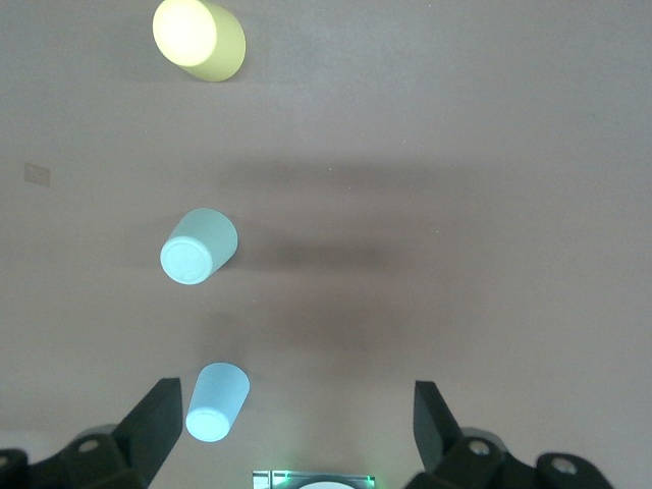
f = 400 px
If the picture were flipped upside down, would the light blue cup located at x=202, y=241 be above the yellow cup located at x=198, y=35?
yes
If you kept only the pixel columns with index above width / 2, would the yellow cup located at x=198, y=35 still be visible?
no
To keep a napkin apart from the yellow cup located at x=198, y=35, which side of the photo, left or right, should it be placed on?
right
